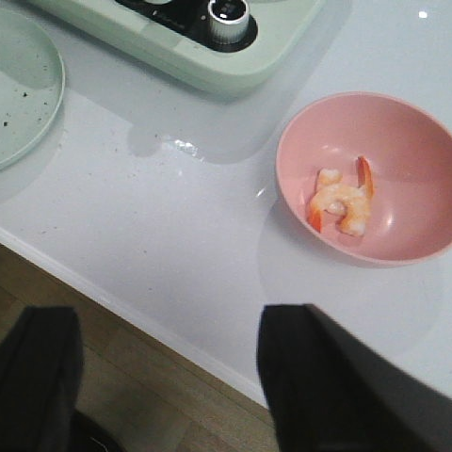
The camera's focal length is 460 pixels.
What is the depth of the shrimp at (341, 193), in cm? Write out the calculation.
Actual span ≈ 4.3 cm
Opposite edges: (318, 191), (371, 197)
Apparent span = √((371 - 318)² + (197 - 191)²) = 53 px
Distance from the camera = focal length · actual span / apparent span = 460 · 4.3 / 53 = 37.3 cm
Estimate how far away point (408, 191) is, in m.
0.358
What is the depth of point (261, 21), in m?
0.374
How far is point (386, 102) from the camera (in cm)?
34.6
